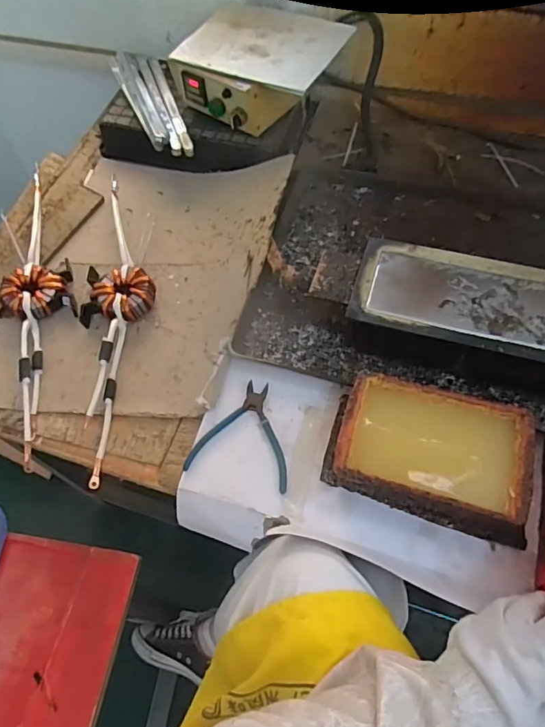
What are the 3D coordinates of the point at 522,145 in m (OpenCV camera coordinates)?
(0.456, -0.397, 0.901)

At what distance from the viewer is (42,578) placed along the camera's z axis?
24.46 inches

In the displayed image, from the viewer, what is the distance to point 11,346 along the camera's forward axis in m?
0.734

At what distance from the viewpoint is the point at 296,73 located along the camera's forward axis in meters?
0.778

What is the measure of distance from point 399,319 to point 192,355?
30.2 cm

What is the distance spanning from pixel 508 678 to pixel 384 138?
0.844 m

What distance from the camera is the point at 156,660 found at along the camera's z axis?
0.799m

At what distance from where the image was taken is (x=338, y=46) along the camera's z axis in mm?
813

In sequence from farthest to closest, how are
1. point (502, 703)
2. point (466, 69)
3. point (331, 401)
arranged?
point (466, 69) → point (331, 401) → point (502, 703)

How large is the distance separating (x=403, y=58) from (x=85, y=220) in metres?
0.644

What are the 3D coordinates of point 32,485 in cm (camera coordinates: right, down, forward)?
(-71.6, 36.3, 145.9)

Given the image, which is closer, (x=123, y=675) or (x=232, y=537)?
(x=232, y=537)

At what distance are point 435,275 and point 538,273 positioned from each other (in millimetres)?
130

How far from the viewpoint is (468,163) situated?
0.877 metres

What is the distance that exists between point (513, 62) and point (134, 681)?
1315mm

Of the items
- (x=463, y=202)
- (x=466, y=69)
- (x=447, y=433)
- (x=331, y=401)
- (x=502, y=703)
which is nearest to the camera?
(x=502, y=703)

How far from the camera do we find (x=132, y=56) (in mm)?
991

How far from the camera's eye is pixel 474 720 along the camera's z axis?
387 millimetres

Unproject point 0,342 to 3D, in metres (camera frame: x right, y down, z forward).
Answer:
(-0.413, -0.031, 0.745)

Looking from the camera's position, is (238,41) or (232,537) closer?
(232,537)

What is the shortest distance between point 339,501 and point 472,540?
0.497 feet

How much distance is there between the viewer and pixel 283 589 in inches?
18.82

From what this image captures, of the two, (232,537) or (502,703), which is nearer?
(502,703)
